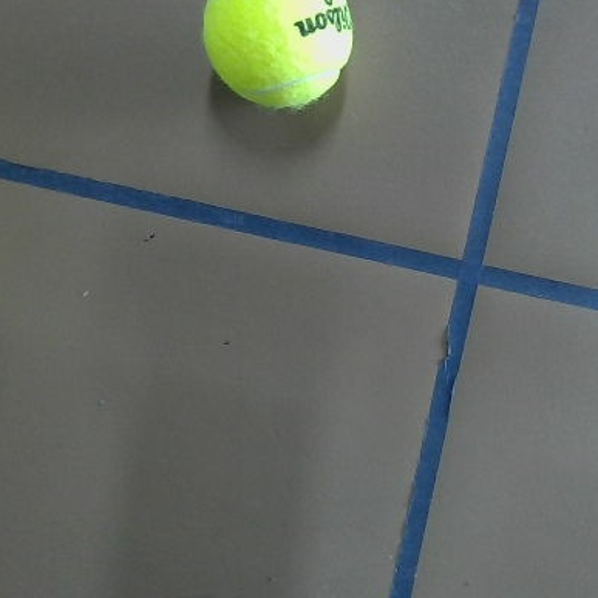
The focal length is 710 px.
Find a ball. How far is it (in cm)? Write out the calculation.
Pixel: (277, 14)
Endpoints: (203, 29), (351, 29)
Apparent span = 351 - 203 = 148 px
Physical span ≈ 6.5 cm
Depth = focal length × physical span / apparent span = 710 × 6.5 / 148 = 31.2 cm
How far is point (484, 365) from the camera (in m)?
0.352
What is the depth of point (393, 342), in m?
0.353
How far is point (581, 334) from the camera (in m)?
0.353
